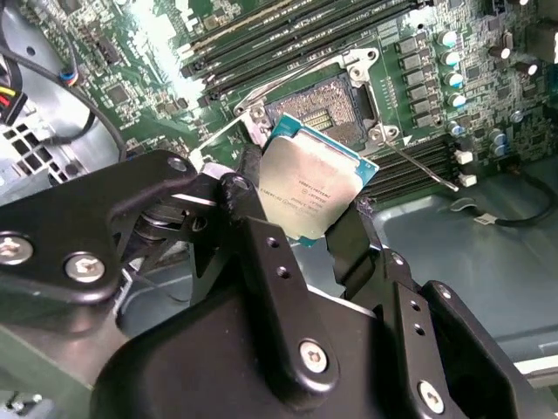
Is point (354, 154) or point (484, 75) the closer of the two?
point (354, 154)

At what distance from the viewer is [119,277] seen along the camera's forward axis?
6.3cm

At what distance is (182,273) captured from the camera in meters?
0.33

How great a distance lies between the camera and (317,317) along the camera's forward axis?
7.1 cm

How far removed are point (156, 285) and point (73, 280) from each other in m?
0.28

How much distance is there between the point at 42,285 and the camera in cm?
5.4

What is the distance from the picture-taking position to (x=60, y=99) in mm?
258

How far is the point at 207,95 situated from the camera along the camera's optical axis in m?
0.23

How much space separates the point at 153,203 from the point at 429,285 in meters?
0.09

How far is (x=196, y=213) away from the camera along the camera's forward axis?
10.5cm

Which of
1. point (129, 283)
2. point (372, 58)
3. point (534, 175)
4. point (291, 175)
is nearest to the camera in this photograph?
point (291, 175)

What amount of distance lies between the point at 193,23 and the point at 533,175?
254 mm

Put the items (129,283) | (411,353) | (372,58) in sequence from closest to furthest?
(411,353) → (372,58) → (129,283)

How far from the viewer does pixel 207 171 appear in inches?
4.76

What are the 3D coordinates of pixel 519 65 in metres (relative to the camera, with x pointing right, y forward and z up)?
(0.153, 0.217, 0.090)

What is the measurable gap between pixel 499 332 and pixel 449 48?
0.17 meters

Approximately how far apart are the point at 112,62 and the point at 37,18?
49 millimetres

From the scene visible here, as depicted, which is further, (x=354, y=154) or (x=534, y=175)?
(x=534, y=175)

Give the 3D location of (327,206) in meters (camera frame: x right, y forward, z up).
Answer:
(0.021, 0.148, 0.001)

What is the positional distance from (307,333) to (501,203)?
0.23 meters

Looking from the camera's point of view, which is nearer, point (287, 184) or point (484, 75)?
point (287, 184)

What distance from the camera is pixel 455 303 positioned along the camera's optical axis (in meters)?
0.11

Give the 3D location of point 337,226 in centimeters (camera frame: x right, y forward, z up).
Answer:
(2.6, 15.1, -0.8)
